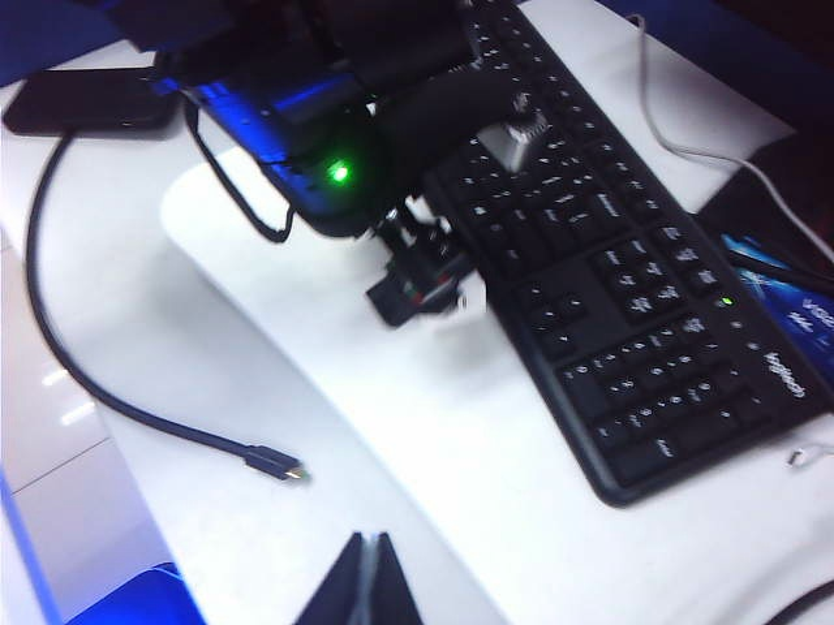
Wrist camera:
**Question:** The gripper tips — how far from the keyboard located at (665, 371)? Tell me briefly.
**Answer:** The distance from the fingertips to the keyboard located at (665, 371) is 0.302 m.

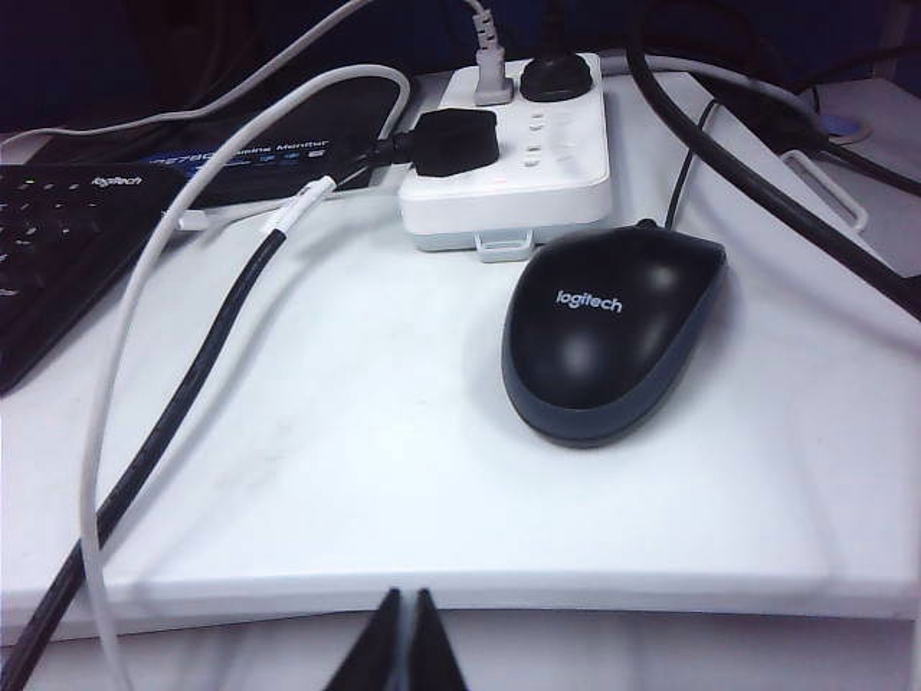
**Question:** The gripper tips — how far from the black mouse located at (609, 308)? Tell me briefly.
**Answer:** The distance from the fingertips to the black mouse located at (609, 308) is 0.114 m.

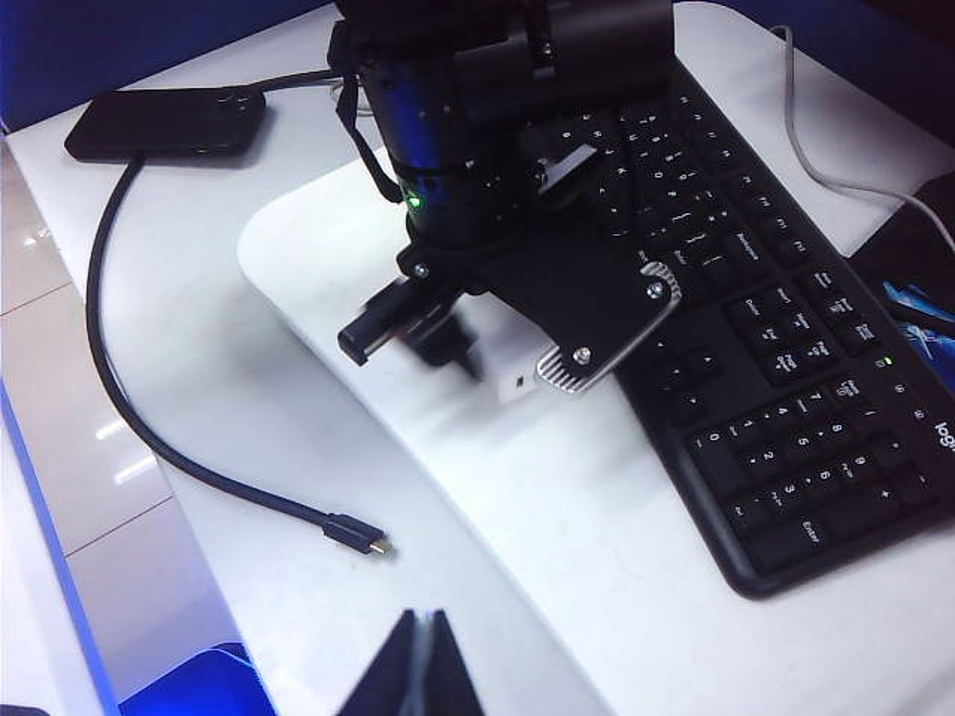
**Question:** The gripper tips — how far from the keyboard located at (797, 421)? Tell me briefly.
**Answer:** The distance from the fingertips to the keyboard located at (797, 421) is 0.310 m.

